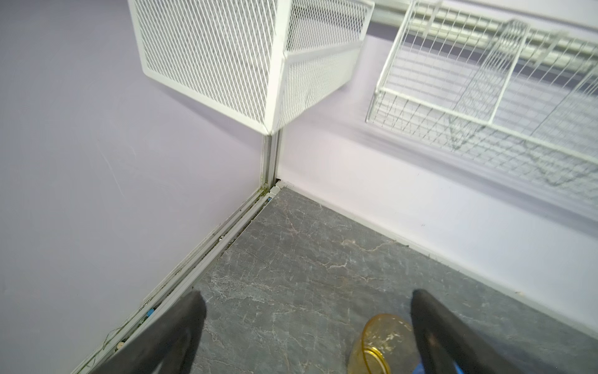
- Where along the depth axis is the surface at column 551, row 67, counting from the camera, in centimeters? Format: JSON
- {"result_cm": 28.1}
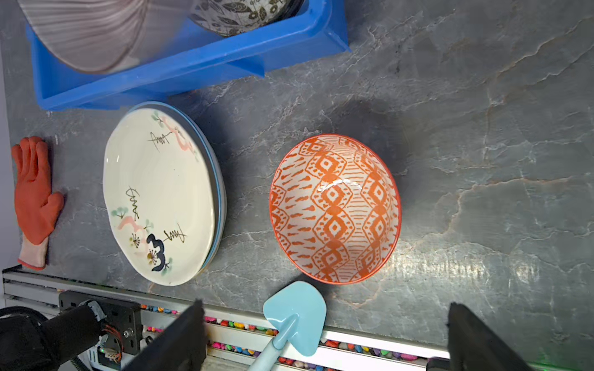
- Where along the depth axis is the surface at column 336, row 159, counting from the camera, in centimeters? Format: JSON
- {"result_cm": 26.9}
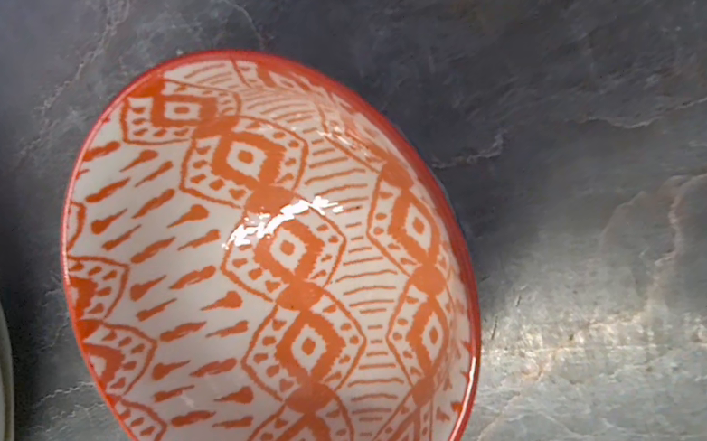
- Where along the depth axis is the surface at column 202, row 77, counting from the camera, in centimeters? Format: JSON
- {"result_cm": 14.7}
